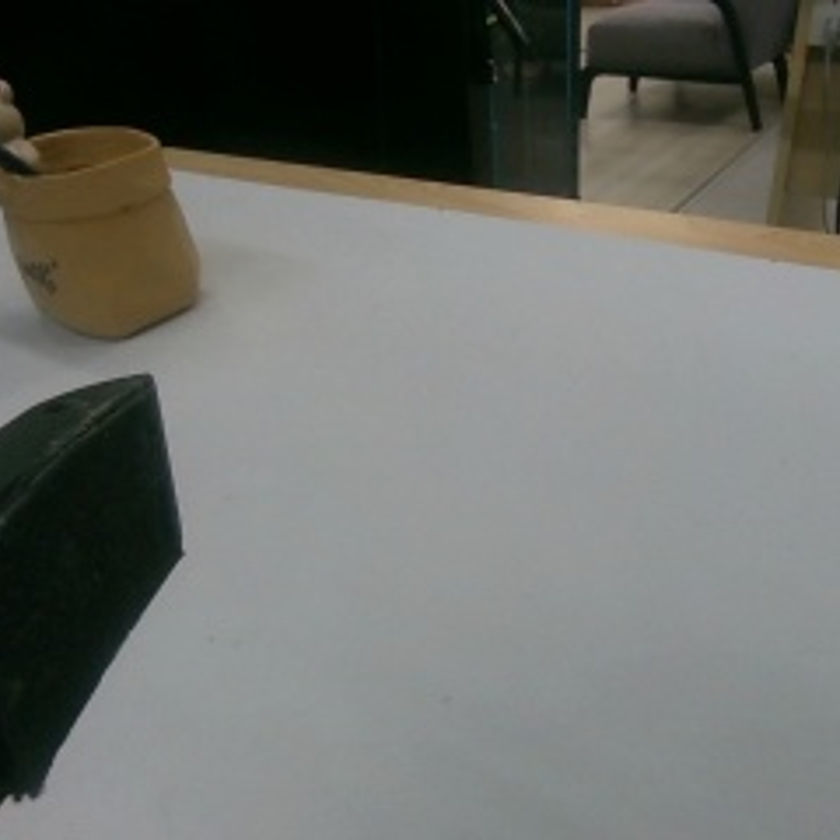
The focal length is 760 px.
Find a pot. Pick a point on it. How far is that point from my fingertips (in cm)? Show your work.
Where the fingertips would meet: pixel (556, 464), depth ~ 11.2 cm
Pot: pixel (99, 229), depth ~ 32.3 cm
Ahead = object depth - fingertip depth = 32.3 - 11.2 = 21.1 cm
Right of the fingertips ~ -17.8 cm
Down from the fingertips ~ -8.8 cm
Straight-line distance = sqrt(ahead**2 + right**2 + down**2) = sqrt(21.1**2 + (-17.8)**2 + (-8.8)**2) = 29.0 cm
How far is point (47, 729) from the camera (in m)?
0.065
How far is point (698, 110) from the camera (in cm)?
354.7
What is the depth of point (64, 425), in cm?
7.4
